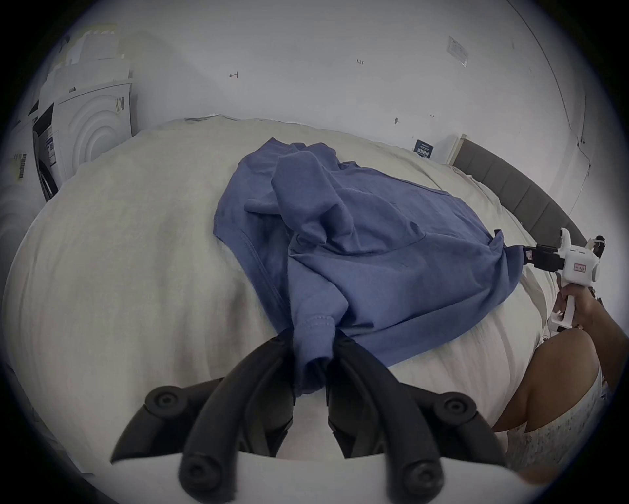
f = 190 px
How distant is the surface at x=392, y=322 from the surface at x=276, y=314 in mm? Answer: 98
Distance from camera to the surface at x=392, y=322: does it exceed 240mm? Answer: no
How far is the surface at x=442, y=284 beyond the surface at x=274, y=296 as seen from the camera in mm? Answer: 46
Length of the straight line joining the surface at x=244, y=275 and the surface at x=279, y=244 in mm? Answer: 42
The surface at x=244, y=275 is how far from the camera in mm? Answer: 148
Report the point-to-point distance between the surface at x=442, y=284 and the surface at x=274, y=296. In mm, please. Answer: 187
By how much does the camera's distance to the surface at x=279, y=244 exceed its distance to the surface at x=276, y=314 in mm? Answer: 39
